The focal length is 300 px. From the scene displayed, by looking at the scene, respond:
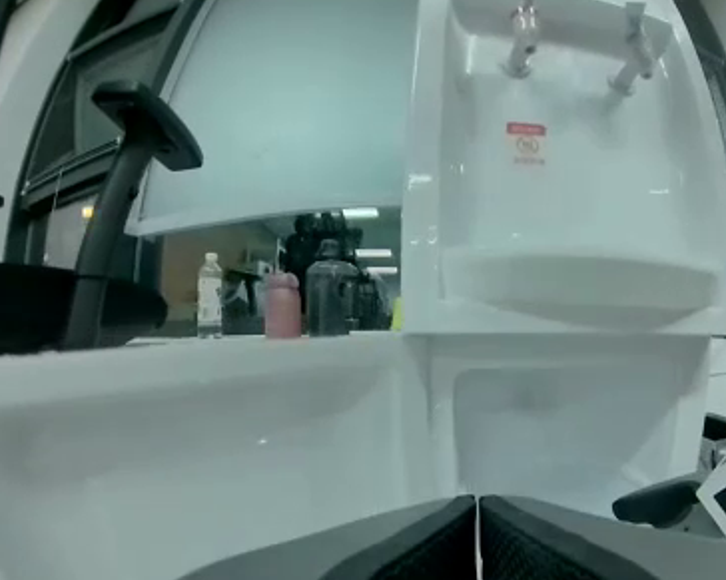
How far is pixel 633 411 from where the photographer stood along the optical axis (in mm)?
191

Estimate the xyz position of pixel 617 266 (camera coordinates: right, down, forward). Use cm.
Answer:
(15.0, -2.2, 14.1)

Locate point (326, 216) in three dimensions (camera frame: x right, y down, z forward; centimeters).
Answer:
(-11.7, -22.8, 98.4)

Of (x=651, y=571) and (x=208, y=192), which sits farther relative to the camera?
(x=208, y=192)

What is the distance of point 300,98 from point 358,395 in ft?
3.560

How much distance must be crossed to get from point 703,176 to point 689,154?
28mm

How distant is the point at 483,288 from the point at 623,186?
168mm

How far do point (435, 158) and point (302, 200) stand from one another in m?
0.801

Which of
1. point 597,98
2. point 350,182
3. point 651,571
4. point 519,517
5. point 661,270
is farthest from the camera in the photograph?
point 350,182

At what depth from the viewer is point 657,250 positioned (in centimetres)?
17.8

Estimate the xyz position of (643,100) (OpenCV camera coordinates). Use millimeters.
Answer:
(248, -209, 197)

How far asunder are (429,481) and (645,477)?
0.244 meters

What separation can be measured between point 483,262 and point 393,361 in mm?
91

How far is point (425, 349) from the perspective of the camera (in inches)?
8.76

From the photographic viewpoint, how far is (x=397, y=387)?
0.204 meters

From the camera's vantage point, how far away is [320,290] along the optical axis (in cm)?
69.7

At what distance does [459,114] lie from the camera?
0.234m

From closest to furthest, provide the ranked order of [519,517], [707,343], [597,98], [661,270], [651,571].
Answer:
[651,571] < [519,517] < [661,270] < [707,343] < [597,98]

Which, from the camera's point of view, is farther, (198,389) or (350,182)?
(350,182)

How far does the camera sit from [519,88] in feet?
0.761

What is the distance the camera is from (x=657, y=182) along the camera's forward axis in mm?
185

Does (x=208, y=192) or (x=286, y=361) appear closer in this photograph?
(x=286, y=361)

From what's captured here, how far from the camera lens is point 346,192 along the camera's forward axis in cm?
94.0
